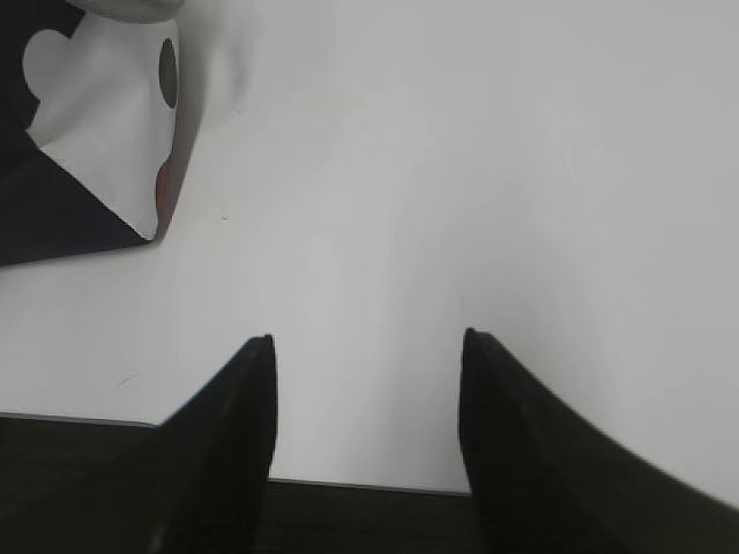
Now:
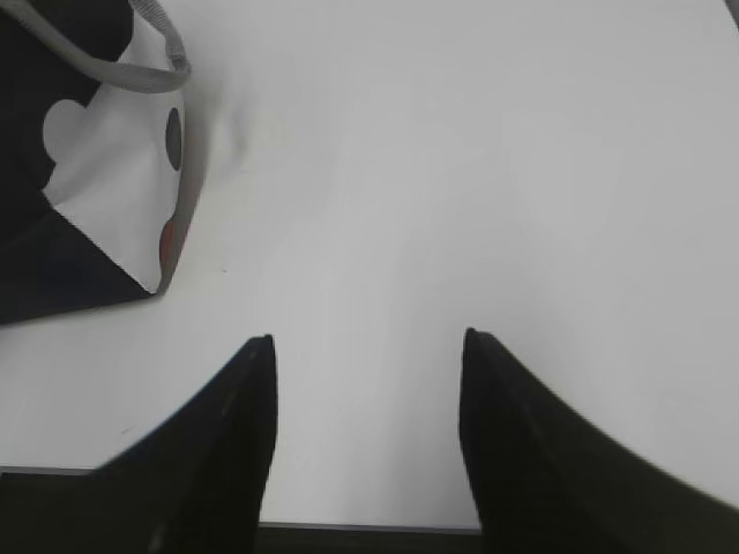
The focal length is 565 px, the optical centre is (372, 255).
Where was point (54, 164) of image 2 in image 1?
[38, 102]
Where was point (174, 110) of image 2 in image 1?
[168, 41]
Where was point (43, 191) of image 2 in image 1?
[27, 130]
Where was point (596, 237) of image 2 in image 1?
[616, 192]
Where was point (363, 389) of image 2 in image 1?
[366, 346]
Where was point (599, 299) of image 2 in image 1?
[616, 259]
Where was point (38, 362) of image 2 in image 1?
[33, 308]
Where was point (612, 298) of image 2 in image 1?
[629, 258]
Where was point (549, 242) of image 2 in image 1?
[566, 196]
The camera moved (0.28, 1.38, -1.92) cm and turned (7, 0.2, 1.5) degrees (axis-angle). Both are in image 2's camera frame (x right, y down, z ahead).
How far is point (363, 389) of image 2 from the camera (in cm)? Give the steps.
In image 1: (366, 346)
Lens distortion: small
Corrected for the turn = (366, 346) rotated by (-7, -0.2, -1.5) degrees = (367, 419)
Shift in y = 419 - 389 = 30 px
Pixels from centre = 419 - 255 = 164 px
Depth = (focal length * move down - pixels from centre * move ahead) / shift = (565 * 1.38 - 164 * (-1.92)) / 30 = (779.7 - (-314.88)) / 30 = 1094.58 / 30 = 36.5 cm
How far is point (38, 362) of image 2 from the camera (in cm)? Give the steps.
In image 1: (33, 308)
Lens distortion: small
Corrected for the turn = (33, 308) rotated by (-7, -0.2, -1.5) degrees = (26, 388)
Shift in y = 388 - 362 = 26 px
Pixels from centre = 388 - 255 = 133 px
Depth = (focal length * move down - pixels from centre * move ahead) / shift = (565 * 1.38 - 133 * (-1.92)) / 26 = (779.7 - (-255.36)) / 26 = 1035.06 / 26 = 39.8 cm
